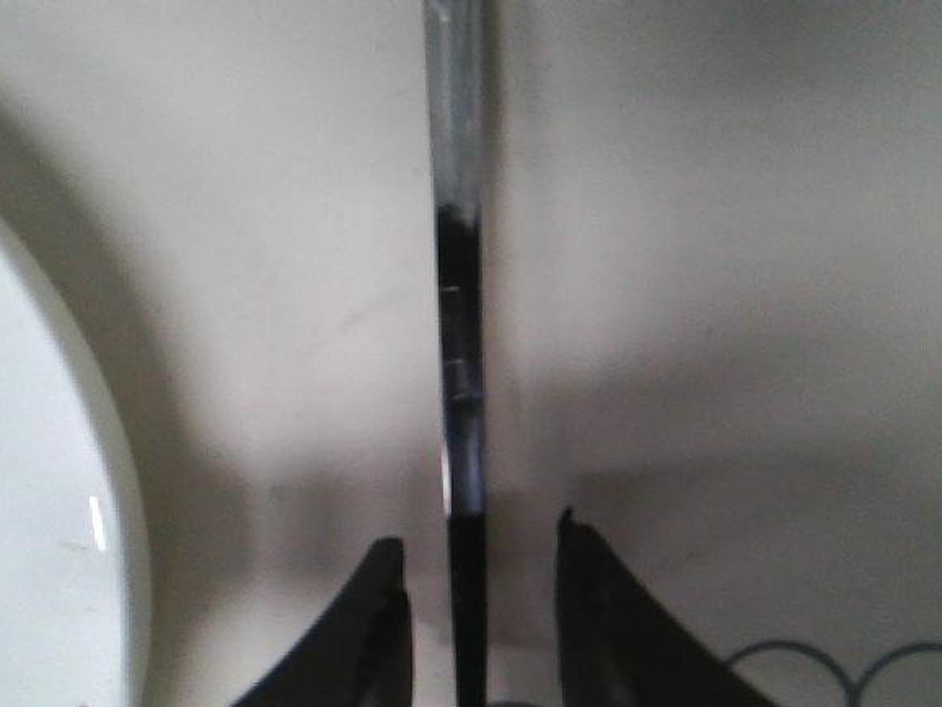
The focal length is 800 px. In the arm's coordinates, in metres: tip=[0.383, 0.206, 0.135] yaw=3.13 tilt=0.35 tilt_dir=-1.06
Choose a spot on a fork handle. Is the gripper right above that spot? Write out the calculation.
Fork handle: pixel (462, 393)
Going straight down, the gripper lands at: (504, 562)
Error right in the image ≈ -0.006 m
Error up in the image ≈ 0.028 m
Image right, in the arm's axes = (cos(yaw), sin(yaw)) = (cos(3.13), sin(3.13)) = (-1.000, 0.012)
Image up, in the arm's axes = (-sin(yaw), cos(yaw)) = (-0.012, -1.000)
Move = error right × image right + error up × image up = -0.006 × (-1.000, 0.012) + 0.028 × (-0.012, -1.000) = (0.006, -0.028) m
Goal = tip + move = (0.383, 0.206) + (0.006, -0.028) = (0.389, 0.178) m
Length of the move = √(0.006² + (-0.028)²) = 0.029 m
Lined up (within 0.02 m)? 0.029 ≥ 0.02, so no
